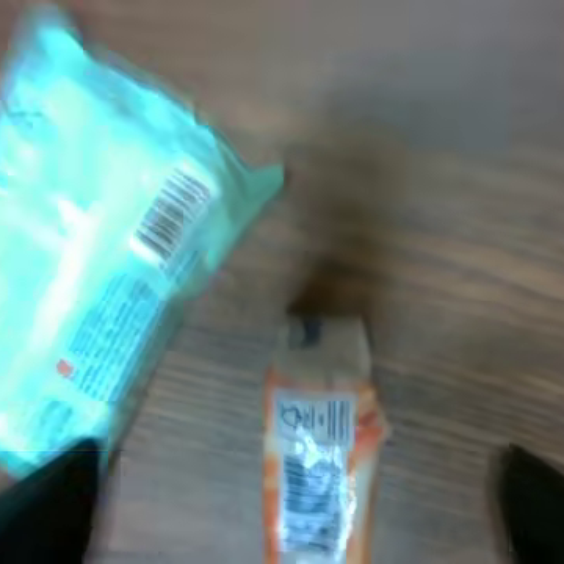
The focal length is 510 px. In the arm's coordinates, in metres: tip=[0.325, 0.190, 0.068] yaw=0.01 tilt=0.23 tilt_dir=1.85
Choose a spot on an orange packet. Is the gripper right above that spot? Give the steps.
Orange packet: pixel (328, 428)
Where the gripper would land: (309, 416)
Gap right in the image ≈ 0.004 m
Gap up in the image ≈ -0.003 m
Image right, in the arm's axes = (cos(yaw), sin(yaw)) = (cos(0.01), sin(0.01)) = (1.000, 0.010)
Image up, in the arm's axes = (-sin(yaw), cos(yaw)) = (-0.010, 1.000)
Move = gap right × image right + gap up × image up = 0.004 × (1.000, 0.010) + (-0.003) × (-0.010, 1.000) = (0.004, -0.003) m
Target = tip + move = (0.325, 0.190) + (0.004, -0.003) = (0.329, 0.187) m
Length of the move = √(0.004² + (-0.003)²) = 0.005 m
Lined up (within 0.02 m)? 0.005 < 0.02, so yes
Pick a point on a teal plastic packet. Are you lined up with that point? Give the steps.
Teal plastic packet: pixel (105, 201)
Where the gripper would land: (309, 416)
Gap right in the image ≈ -0.061 m
Gap up in the image ≈ 0.046 m
Image right, in the arm's axes = (cos(yaw), sin(yaw)) = (cos(0.01), sin(0.01)) = (1.000, 0.010)
Image up, in the arm's axes = (-sin(yaw), cos(yaw)) = (-0.010, 1.000)
Move = gap right × image right + gap up × image up = -0.061 × (1.000, 0.010) + 0.046 × (-0.010, 1.000) = (-0.061, 0.045) m
Target = tip + move = (0.325, 0.190) + (-0.061, 0.045) = (0.264, 0.235) m
Length of the move = √((-0.061)² + 0.045²) = 0.076 m
Lined up (within 0.02 m)? 0.076 ≥ 0.02, so no
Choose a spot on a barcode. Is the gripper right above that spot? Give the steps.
Barcode: pixel (177, 209)
Where the gripper would land: (309, 416)
Gap right in the image ≈ -0.040 m
Gap up in the image ≈ 0.043 m
Image right, in the arm's axes = (cos(yaw), sin(yaw)) = (cos(0.01), sin(0.01)) = (1.000, 0.010)
Image up, in the arm's axes = (-sin(yaw), cos(yaw)) = (-0.010, 1.000)
Move = gap right × image right + gap up × image up = -0.040 × (1.000, 0.010) + 0.043 × (-0.010, 1.000) = (-0.040, 0.043) m
Target = tip + move = (0.325, 0.190) + (-0.040, 0.043) = (0.285, 0.233) m
Length of the move = √((-0.040)² + 0.043²) = 0.059 m
Lined up (within 0.02 m)? 0.059 ≥ 0.02, so no
